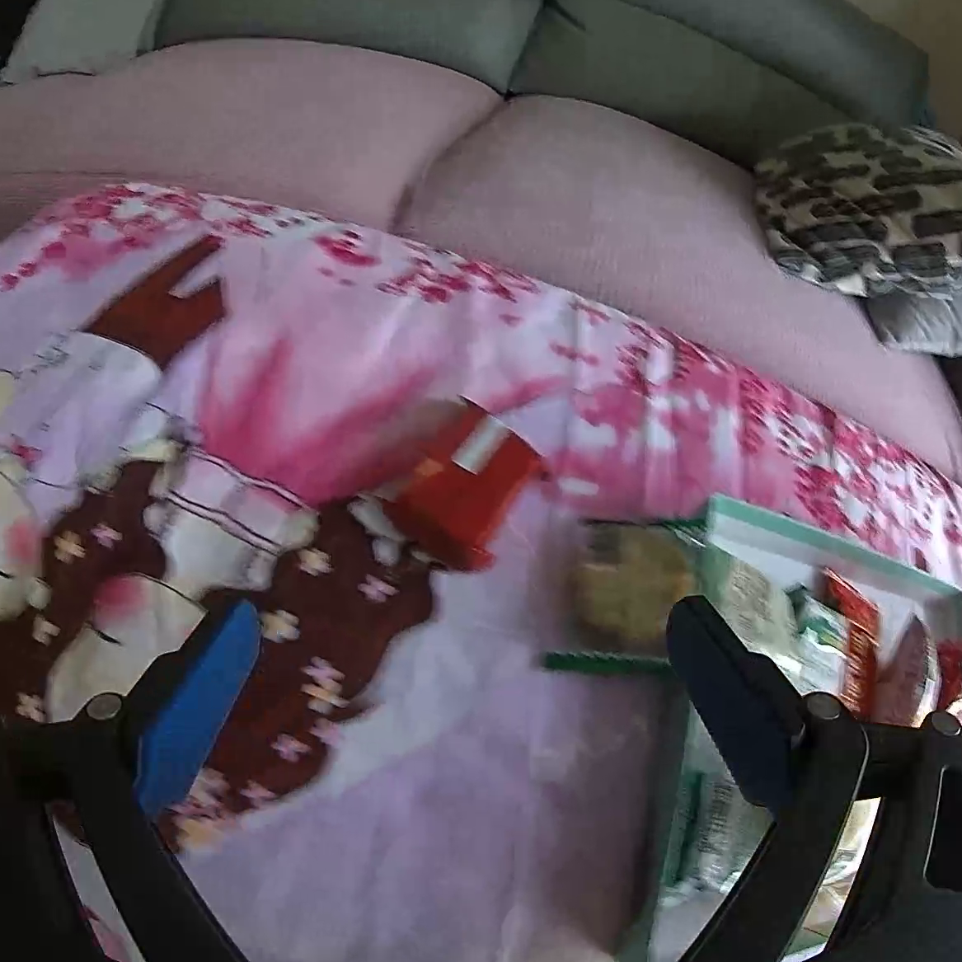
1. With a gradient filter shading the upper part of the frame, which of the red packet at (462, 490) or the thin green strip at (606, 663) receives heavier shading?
the red packet
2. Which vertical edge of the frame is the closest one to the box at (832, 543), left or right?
right
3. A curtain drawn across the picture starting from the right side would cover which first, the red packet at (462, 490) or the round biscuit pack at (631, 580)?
the round biscuit pack
